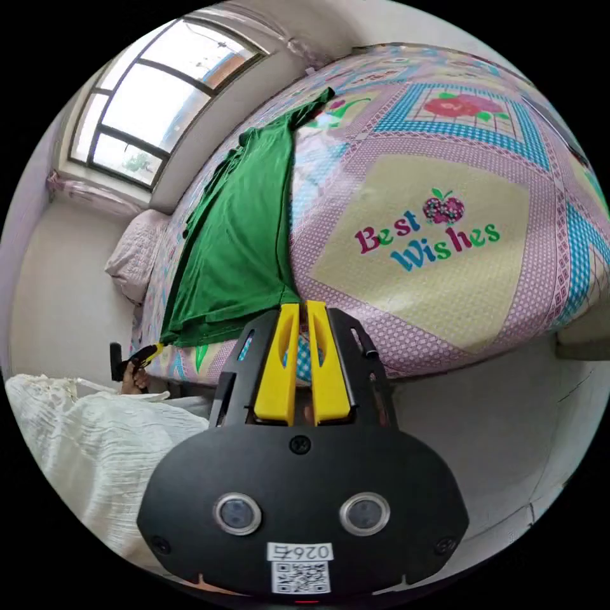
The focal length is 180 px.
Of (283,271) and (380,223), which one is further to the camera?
(283,271)

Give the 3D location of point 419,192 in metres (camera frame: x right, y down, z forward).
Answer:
(0.102, -0.106, 0.124)

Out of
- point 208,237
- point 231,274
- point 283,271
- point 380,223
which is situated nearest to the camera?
point 380,223

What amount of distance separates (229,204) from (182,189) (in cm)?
186.2

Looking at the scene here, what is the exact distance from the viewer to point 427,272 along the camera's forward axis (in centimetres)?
12.0

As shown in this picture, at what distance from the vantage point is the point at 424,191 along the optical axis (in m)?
0.121

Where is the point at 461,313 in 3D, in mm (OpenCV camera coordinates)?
(108, 3, 98)

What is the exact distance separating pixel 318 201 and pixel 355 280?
0.361 feet

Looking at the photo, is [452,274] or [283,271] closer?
[452,274]

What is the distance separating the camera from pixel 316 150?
0.716 ft

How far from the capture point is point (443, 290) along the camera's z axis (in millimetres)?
109

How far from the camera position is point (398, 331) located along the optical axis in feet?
0.405

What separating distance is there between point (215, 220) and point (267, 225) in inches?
9.54

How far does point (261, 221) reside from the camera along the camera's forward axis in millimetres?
243

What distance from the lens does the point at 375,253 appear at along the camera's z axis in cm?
14.7

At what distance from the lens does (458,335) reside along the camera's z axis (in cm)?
9.6

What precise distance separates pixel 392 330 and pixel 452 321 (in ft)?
0.150

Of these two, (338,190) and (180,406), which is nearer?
(338,190)

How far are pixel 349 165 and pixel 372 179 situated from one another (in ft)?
0.151

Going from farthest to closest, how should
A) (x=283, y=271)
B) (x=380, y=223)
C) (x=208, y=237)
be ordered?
(x=208, y=237), (x=283, y=271), (x=380, y=223)

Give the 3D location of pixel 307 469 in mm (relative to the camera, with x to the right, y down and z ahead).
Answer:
(0, 45, 38)

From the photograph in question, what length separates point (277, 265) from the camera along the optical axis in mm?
201

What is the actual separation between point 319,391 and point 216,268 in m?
0.303
